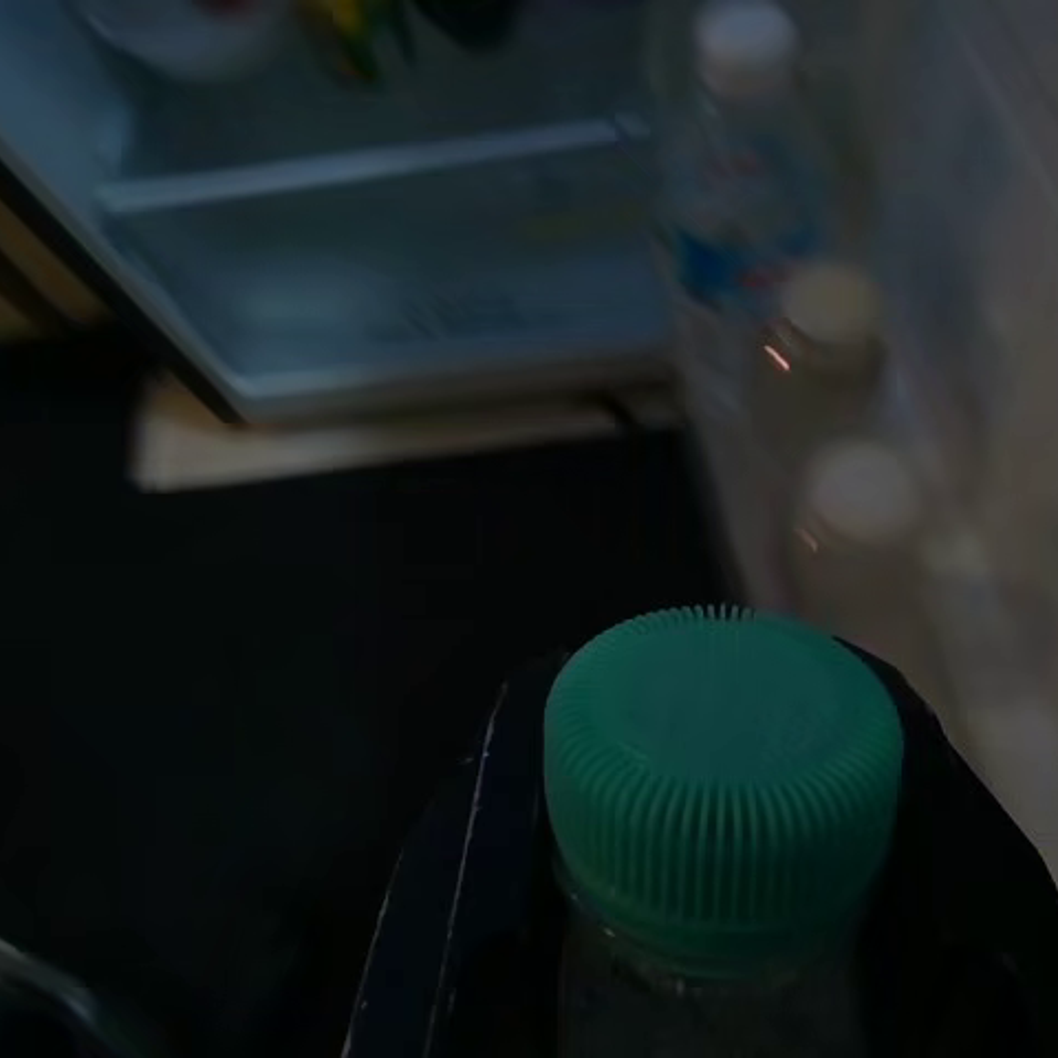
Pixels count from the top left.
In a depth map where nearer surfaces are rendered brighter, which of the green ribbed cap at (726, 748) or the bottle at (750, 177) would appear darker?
the bottle
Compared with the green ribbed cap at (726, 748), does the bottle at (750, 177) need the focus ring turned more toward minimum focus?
no
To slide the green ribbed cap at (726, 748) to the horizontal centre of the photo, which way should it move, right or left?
left
